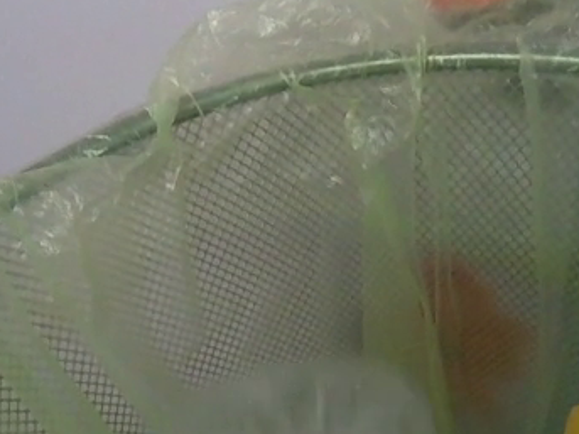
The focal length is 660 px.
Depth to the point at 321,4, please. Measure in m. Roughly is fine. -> 0.21 m
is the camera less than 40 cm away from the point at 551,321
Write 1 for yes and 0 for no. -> 1
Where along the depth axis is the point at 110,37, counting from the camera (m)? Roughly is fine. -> 0.27 m
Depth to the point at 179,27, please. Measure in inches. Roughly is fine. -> 10 in
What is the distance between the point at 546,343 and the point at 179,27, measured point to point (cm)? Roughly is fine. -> 18 cm
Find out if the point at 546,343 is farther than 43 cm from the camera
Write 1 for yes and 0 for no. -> 0
